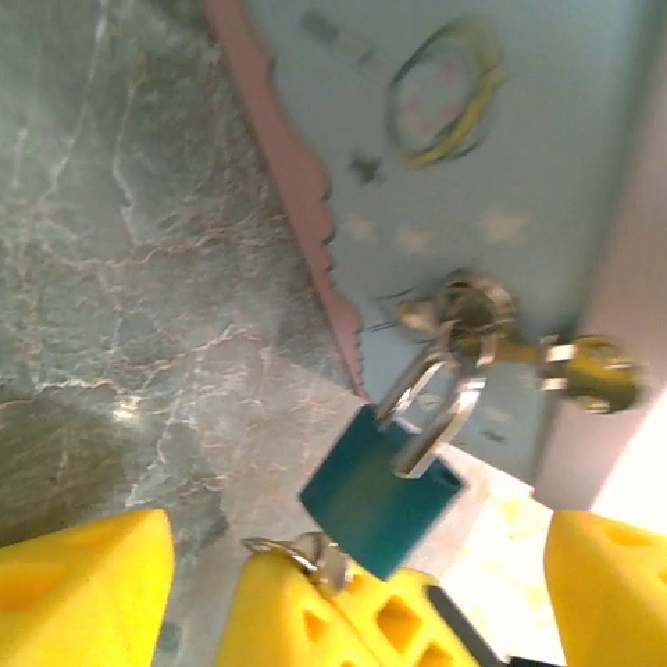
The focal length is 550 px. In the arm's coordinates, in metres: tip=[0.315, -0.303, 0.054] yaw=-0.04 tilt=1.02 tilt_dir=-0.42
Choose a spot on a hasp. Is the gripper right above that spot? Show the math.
Hasp: pixel (468, 313)
Going straight down, the gripper lands at: (189, 431)
Gap right in the image ≈ 0.031 m
Gap up in the image ≈ 0.028 m
Image right, in the arm's axes = (cos(yaw), sin(yaw)) = (cos(-0.04), sin(-0.04)) = (0.999, -0.040)
Image up, in the arm's axes = (-sin(yaw), cos(yaw)) = (0.040, 0.999)
Move = gap right × image right + gap up × image up = 0.031 × (0.999, -0.040) + 0.028 × (0.040, 0.999) = (0.032, 0.027) m
Goal = tip + move = (0.315, -0.303) + (0.032, 0.027) = (0.347, -0.276) m
Length of the move = √(0.032² + 0.027²) = 0.042 m
Lined up (within 0.02 m)? 0.042 ≥ 0.02, so no
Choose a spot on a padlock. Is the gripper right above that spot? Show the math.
Padlock: pixel (378, 492)
Going straight down, the gripper lands at: (189, 431)
Gap right in the image ≈ 0.011 m
Gap up in the image ≈ -0.005 m
Image right, in the arm's axes = (cos(yaw), sin(yaw)) = (cos(-0.04), sin(-0.04)) = (0.999, -0.040)
Image up, in the arm's axes = (-sin(yaw), cos(yaw)) = (0.040, 0.999)
Move = gap right × image right + gap up × image up = 0.011 × (0.999, -0.040) + (-0.005) × (0.040, 0.999) = (0.011, -0.005) m
Goal = tip + move = (0.315, -0.303) + (0.011, -0.005) = (0.326, -0.308) m
Length of the move = √(0.011² + (-0.005)²) = 0.012 m
Lined up (within 0.02 m)? 0.012 < 0.02, so yes
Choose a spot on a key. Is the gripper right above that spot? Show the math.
Key: pixel (309, 557)
Going straight down, the gripper lands at: (189, 431)
Gap right in the image ≈ -0.001 m
Gap up in the image ≈ -0.022 m
Image right, in the arm's axes = (cos(yaw), sin(yaw)) = (cos(-0.04), sin(-0.04)) = (0.999, -0.040)
Image up, in the arm's axes = (-sin(yaw), cos(yaw)) = (0.040, 0.999)
Move = gap right × image right + gap up × image up = -0.001 × (0.999, -0.040) + (-0.022) × (0.040, 0.999) = (-0.002, -0.022) m
Goal = tip + move = (0.315, -0.303) + (-0.002, -0.022) = (0.313, -0.325) m
Length of the move = √((-0.002)² + (-0.022)²) = 0.022 m
Lined up (within 0.02 m)? 0.022 ≥ 0.02, so no
